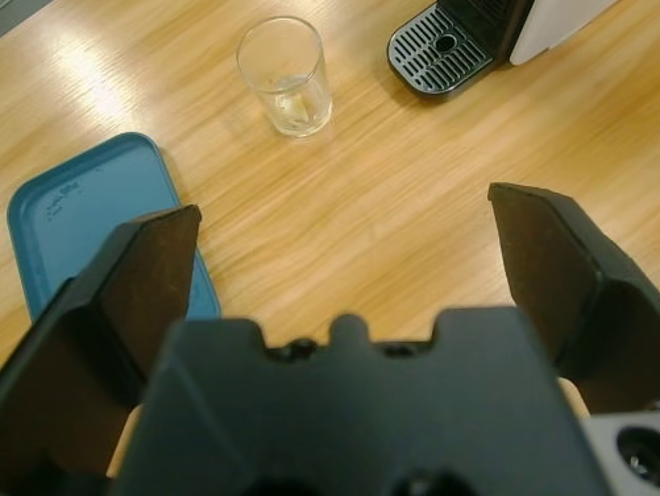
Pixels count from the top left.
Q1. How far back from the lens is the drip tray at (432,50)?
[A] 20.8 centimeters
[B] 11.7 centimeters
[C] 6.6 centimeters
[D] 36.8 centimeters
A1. D

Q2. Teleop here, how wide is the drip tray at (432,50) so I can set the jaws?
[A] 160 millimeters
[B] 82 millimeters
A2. B

